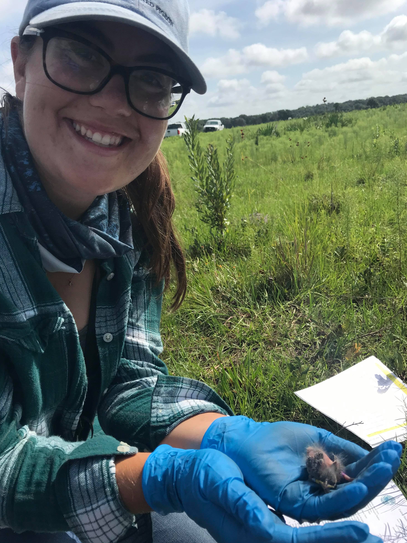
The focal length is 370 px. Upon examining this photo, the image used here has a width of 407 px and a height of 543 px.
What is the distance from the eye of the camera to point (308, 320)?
2.09 m

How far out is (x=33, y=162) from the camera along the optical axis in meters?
1.09

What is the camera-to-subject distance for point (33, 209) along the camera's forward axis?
1076mm

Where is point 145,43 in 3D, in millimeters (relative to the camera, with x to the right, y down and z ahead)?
(-154, -604, 981)

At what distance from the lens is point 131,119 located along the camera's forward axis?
42.2 inches

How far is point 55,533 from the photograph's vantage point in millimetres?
1100

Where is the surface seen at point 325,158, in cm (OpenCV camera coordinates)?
(197, -182, 597)

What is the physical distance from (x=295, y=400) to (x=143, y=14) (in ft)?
4.85

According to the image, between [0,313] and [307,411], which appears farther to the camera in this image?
[307,411]

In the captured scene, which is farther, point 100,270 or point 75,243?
point 100,270

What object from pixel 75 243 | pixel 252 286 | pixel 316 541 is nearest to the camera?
pixel 316 541

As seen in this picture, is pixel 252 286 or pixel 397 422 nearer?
pixel 397 422

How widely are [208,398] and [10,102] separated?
1.19 m

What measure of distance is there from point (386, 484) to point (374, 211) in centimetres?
270

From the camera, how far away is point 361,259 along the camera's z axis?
8.05 ft

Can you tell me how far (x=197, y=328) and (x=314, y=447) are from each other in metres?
1.27

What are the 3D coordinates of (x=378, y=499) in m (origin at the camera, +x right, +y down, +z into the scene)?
(0.59, 0.76, 1.23)

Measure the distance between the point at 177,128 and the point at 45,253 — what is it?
1798 centimetres

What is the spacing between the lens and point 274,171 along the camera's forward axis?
6.21 metres

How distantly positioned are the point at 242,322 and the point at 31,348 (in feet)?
4.42

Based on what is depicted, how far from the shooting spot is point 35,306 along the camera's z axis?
107cm

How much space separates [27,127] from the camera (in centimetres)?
101

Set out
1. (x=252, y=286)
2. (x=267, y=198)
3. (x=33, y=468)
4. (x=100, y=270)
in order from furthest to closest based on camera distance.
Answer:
1. (x=267, y=198)
2. (x=252, y=286)
3. (x=100, y=270)
4. (x=33, y=468)
